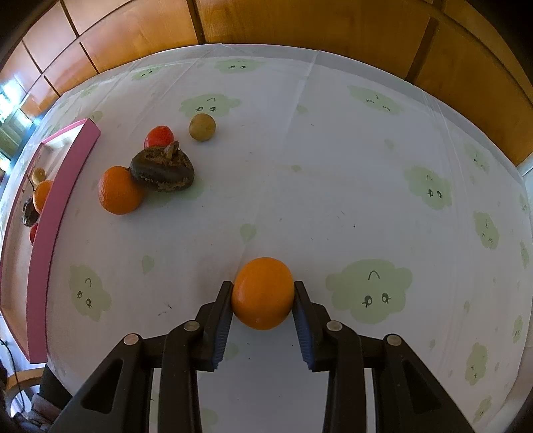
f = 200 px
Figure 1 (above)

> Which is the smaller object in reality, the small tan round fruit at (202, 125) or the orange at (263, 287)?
the small tan round fruit
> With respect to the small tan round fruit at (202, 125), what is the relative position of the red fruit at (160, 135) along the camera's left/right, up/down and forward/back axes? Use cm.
left 3.8cm, down 0.7cm, back 0.4cm
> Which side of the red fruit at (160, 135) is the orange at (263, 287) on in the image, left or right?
right
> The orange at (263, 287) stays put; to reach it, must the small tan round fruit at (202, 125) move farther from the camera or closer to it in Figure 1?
closer
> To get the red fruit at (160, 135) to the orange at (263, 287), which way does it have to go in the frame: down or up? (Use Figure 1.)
down
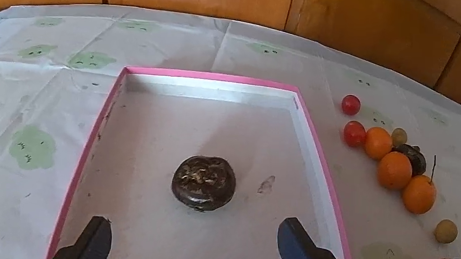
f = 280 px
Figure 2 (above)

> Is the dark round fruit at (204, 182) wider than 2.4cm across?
yep
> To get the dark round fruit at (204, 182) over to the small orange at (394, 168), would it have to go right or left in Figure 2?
right
